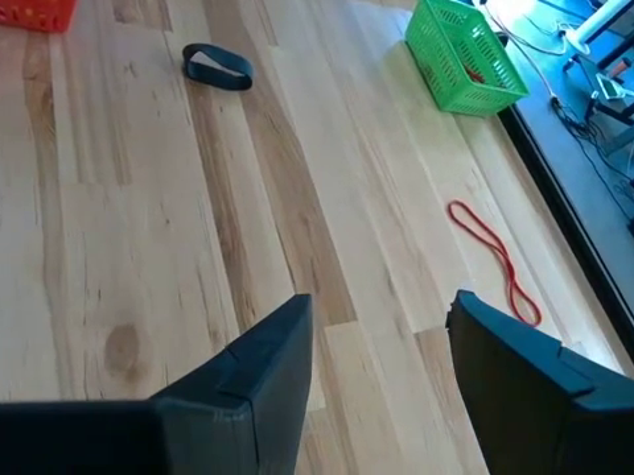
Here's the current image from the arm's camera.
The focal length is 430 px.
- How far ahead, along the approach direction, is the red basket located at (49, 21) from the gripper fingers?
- 8.9 inches
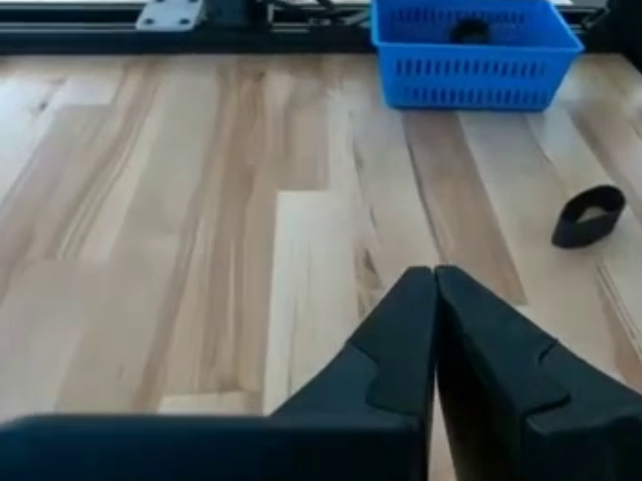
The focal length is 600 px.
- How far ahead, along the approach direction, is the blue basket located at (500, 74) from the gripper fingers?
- 13.6 inches
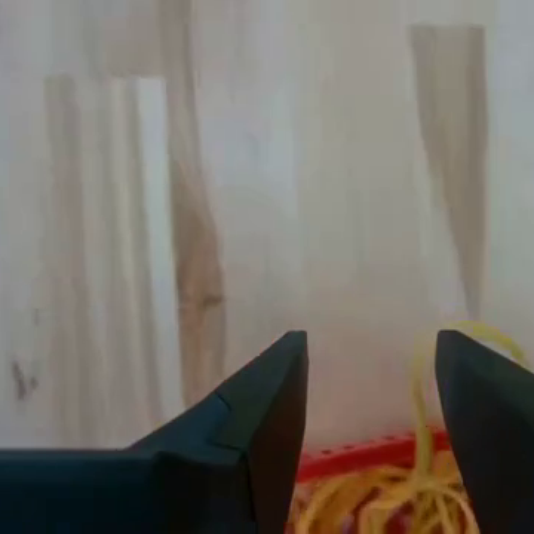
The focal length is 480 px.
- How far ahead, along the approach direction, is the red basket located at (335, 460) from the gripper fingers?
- 1.2 inches
